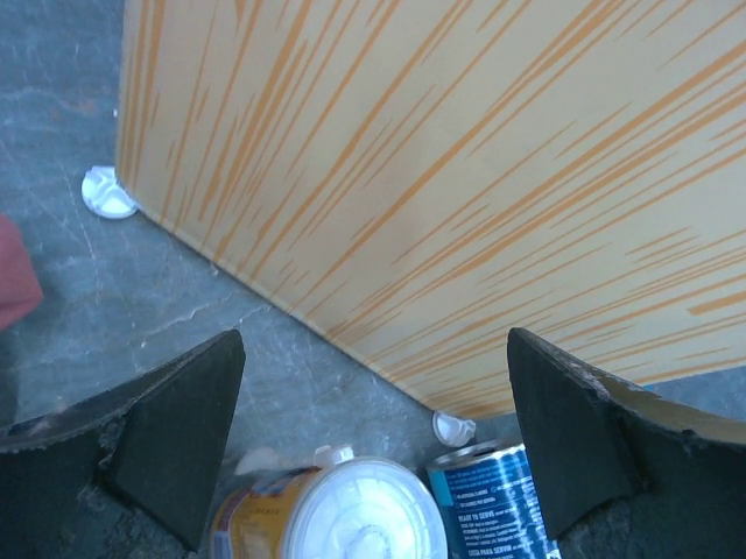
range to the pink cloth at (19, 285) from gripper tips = 0.17m
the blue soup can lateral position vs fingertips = right by 0.07m
